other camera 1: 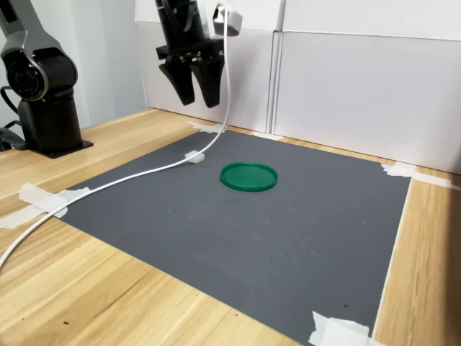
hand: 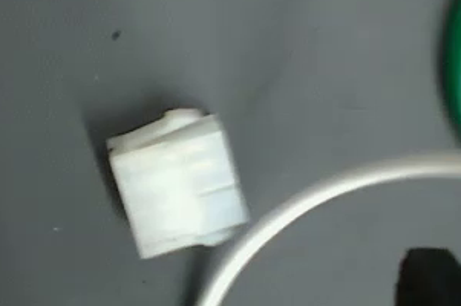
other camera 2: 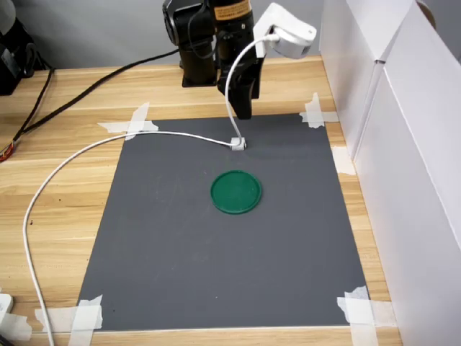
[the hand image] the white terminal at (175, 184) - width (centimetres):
2.4
